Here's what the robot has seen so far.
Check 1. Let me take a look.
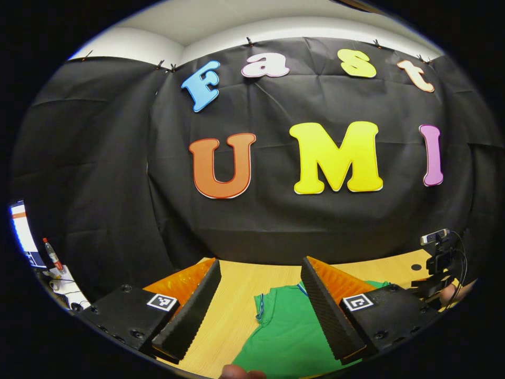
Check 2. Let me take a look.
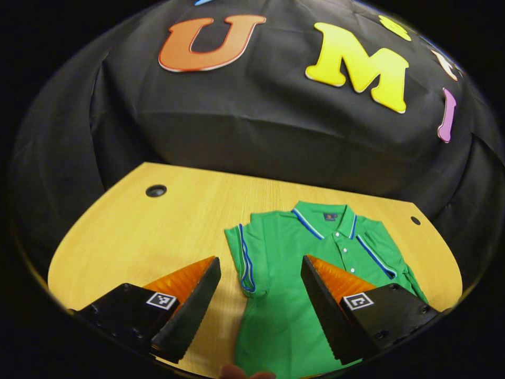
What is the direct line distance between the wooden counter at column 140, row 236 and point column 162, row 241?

around 4.4 cm

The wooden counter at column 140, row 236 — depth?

around 22.7 cm

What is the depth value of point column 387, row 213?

around 39.4 cm

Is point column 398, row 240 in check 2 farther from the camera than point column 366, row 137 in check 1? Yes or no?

no

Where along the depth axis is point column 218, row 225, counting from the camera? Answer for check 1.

around 68.1 cm

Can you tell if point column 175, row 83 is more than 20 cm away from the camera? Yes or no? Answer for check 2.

yes

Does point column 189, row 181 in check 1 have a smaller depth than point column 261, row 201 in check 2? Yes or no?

no

